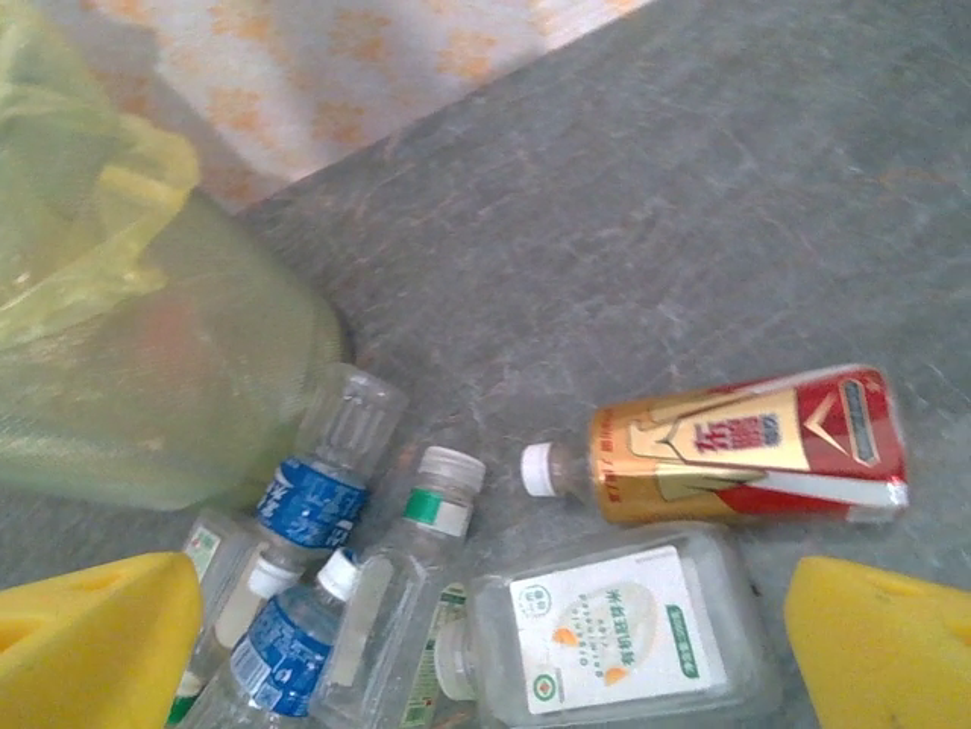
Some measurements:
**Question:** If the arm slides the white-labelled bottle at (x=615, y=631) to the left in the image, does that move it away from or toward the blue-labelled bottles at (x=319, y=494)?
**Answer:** toward

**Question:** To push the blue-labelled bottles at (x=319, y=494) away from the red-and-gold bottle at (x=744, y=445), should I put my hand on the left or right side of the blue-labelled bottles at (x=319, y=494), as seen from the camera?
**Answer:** right

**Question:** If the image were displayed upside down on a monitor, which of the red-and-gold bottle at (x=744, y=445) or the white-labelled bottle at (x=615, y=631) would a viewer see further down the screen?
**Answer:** the red-and-gold bottle

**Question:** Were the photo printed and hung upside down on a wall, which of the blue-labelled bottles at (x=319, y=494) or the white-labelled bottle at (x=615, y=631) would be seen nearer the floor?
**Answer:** the blue-labelled bottles

